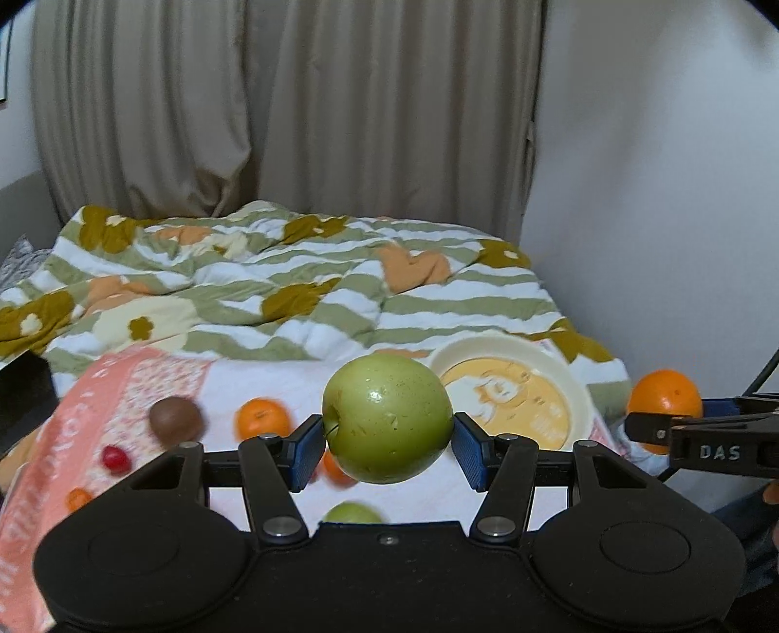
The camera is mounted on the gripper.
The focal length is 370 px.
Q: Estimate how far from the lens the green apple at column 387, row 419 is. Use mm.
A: Maybe 125 mm.
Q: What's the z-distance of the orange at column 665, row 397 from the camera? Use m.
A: 0.174 m from the camera.
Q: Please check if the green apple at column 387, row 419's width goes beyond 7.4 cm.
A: no
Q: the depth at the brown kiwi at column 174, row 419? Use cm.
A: Its depth is about 30.7 cm.
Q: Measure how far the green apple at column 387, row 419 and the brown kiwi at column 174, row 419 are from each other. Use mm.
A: It's about 283 mm.
